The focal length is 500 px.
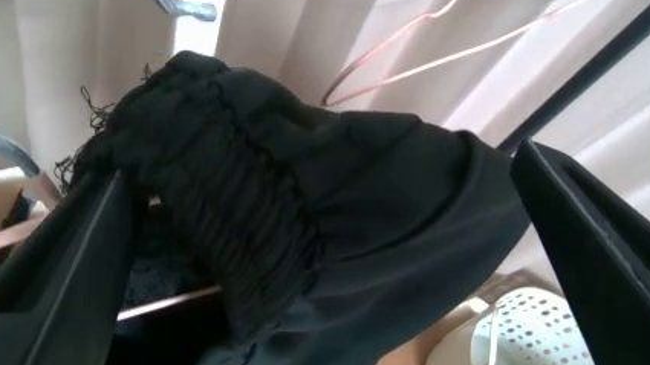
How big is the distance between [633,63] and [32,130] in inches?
44.05

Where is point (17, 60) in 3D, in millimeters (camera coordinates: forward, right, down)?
(849, -556, -221)

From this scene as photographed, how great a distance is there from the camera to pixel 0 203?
3.638ft

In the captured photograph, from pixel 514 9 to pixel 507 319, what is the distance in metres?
0.855

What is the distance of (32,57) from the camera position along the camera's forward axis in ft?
2.735

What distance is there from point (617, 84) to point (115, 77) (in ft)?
2.718

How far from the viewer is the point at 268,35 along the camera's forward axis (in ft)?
2.629

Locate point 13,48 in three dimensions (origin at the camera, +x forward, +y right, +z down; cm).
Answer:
(82.2, -54.7, -23.6)

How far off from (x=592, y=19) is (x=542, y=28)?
0.208 ft

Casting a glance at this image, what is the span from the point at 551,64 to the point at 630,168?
0.297 meters

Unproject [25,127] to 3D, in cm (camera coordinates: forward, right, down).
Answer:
(101.5, -64.6, -11.8)

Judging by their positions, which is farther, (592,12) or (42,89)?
(42,89)

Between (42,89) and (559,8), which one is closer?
(559,8)

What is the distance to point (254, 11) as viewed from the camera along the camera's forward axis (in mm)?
764

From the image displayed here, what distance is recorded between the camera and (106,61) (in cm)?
83.4

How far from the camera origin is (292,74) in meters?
0.865

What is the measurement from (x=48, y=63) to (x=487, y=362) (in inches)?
45.74

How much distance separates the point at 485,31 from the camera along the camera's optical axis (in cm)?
73.7

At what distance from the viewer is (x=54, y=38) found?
31.28 inches

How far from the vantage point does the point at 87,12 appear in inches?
29.40
